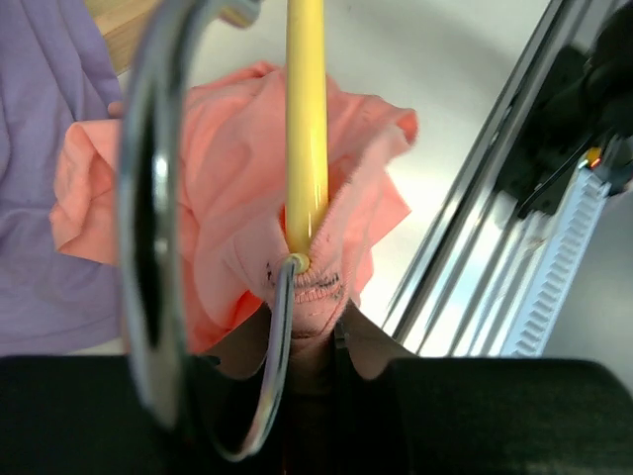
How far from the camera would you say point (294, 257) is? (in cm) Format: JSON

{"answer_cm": 9.5}

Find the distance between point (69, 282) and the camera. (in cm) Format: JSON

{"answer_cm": 31.7}

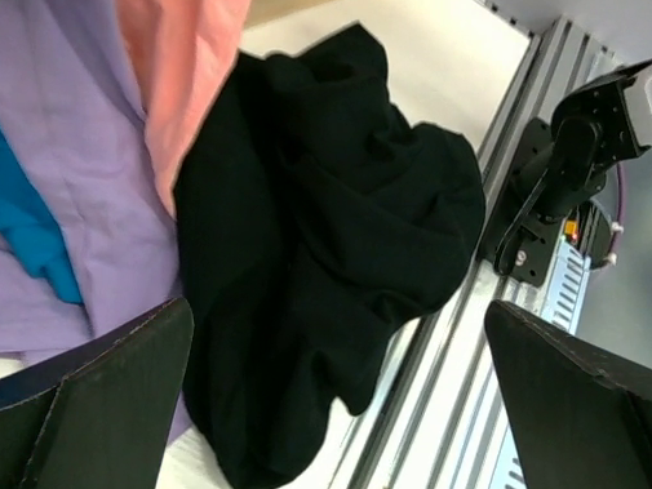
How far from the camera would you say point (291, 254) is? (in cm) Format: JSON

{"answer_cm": 32.6}

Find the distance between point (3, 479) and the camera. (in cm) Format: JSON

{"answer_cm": 6.9}

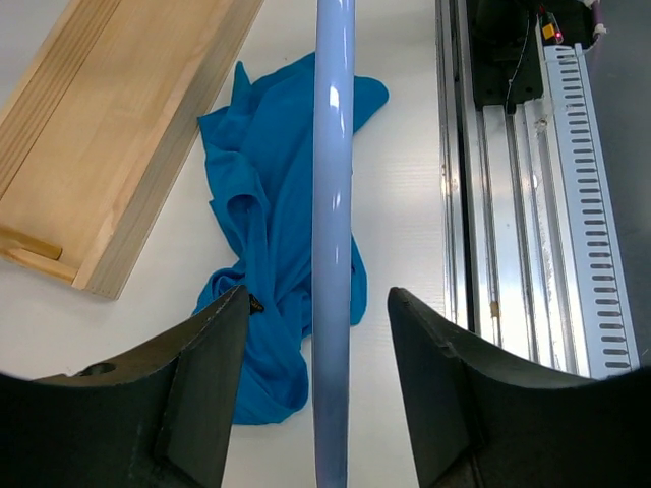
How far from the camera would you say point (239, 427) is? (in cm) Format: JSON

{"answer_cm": 37.2}

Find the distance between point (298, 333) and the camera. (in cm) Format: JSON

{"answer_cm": 35.8}

